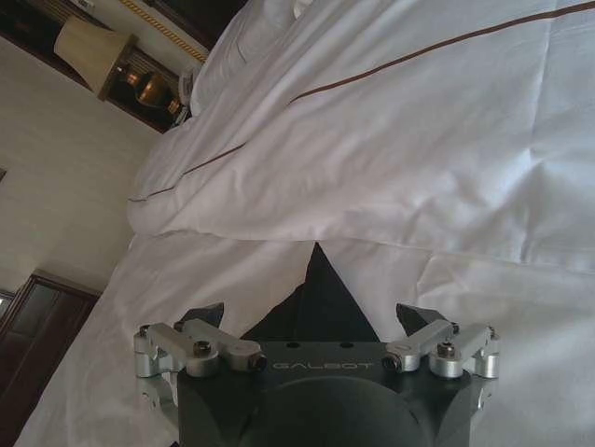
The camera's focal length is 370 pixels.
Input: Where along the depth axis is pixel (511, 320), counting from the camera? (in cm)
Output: Pixel (511, 320) sits about 23.7 cm away.
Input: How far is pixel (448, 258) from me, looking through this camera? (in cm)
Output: Looks like 28.7 cm.
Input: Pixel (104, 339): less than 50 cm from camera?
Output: no
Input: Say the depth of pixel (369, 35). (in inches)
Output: I'd estimate 14.7 in.
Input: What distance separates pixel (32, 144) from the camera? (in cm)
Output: It's roughly 298.8 cm from the lens.
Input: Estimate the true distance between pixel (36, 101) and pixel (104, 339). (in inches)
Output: They're about 114.8 in apart.
